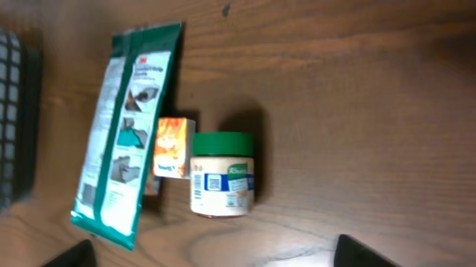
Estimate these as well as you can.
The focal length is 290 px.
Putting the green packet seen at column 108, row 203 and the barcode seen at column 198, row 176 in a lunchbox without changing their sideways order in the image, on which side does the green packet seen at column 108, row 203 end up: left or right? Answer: left
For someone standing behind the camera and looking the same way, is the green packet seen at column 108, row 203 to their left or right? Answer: left
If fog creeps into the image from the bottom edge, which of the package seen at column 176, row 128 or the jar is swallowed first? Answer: the jar
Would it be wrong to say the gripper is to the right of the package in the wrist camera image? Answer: no
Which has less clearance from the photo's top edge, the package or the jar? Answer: the package
